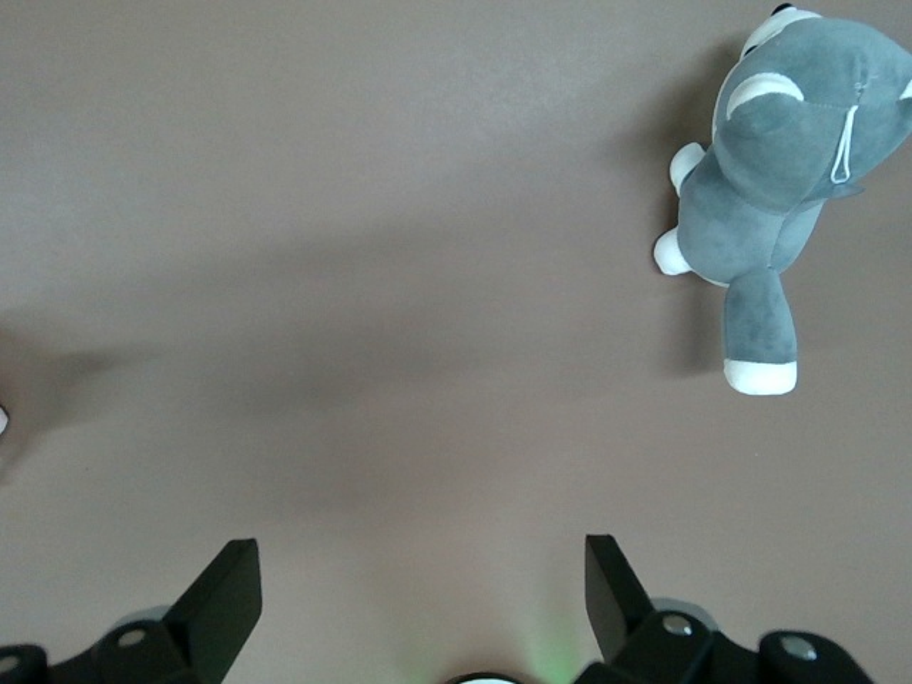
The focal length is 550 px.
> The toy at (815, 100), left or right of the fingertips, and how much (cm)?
Maybe 22.4 centimetres to the right.
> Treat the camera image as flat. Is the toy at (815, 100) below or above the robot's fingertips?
In the camera image, the toy at (815, 100) is above the robot's fingertips.
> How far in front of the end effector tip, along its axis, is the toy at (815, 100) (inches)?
7.1 inches from the fingertips.
